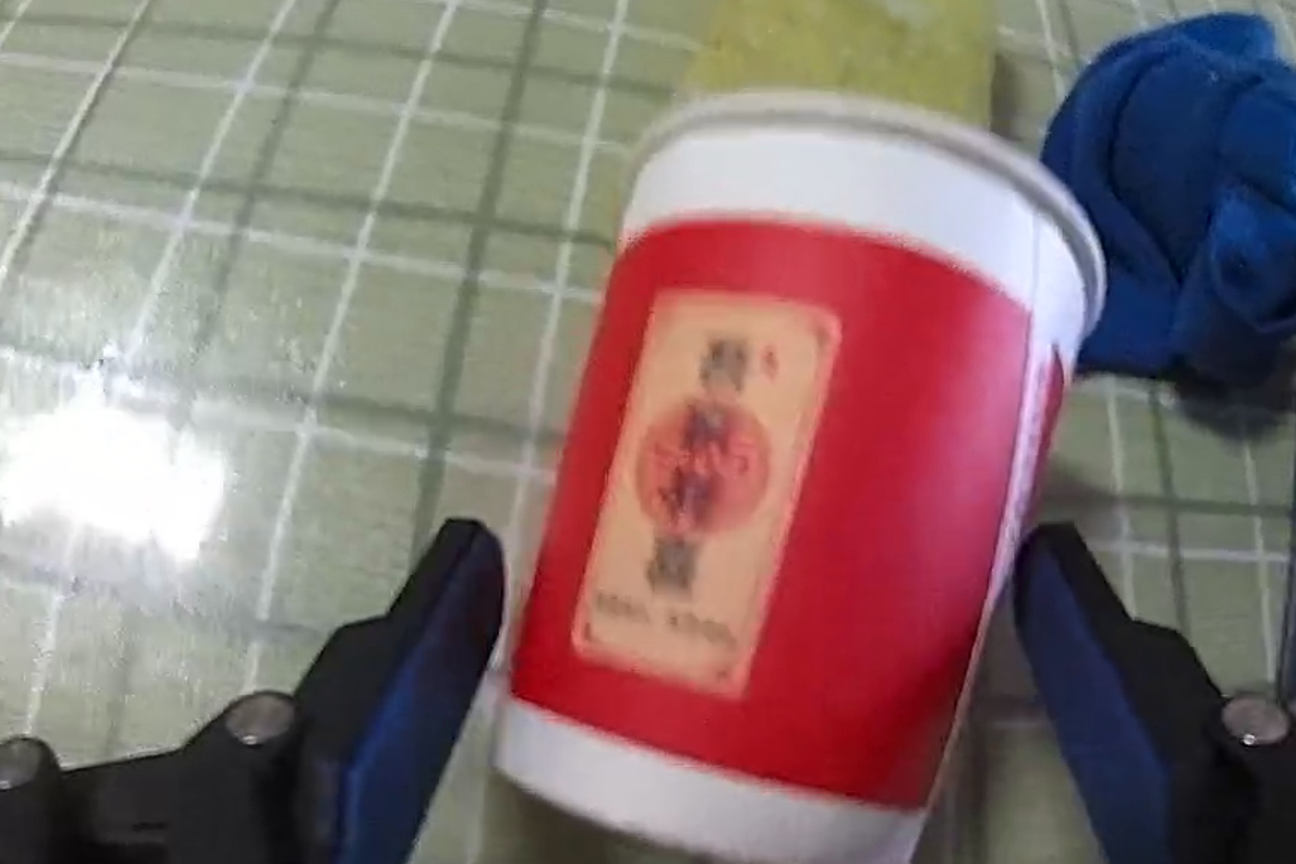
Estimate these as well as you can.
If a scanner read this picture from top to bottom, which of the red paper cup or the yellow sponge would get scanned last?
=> The red paper cup
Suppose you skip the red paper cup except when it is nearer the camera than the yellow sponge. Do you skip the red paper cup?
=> No
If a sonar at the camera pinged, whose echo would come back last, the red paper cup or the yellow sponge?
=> The yellow sponge
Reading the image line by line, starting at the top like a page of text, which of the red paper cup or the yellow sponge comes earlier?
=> The yellow sponge
